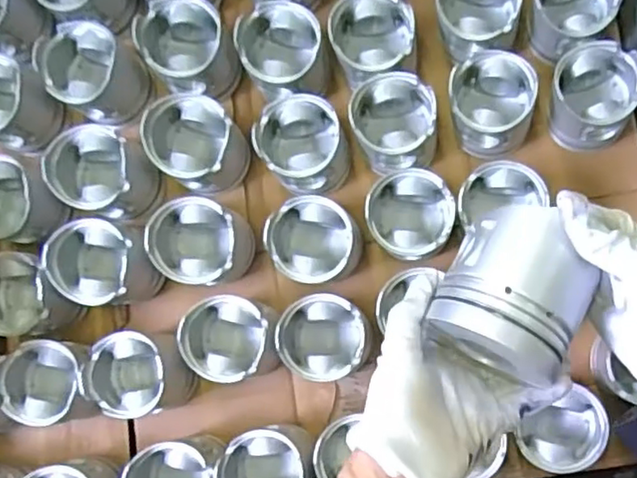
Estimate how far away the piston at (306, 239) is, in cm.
71.3
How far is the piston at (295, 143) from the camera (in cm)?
72.3
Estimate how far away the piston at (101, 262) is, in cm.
71.4
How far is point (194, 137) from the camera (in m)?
0.676
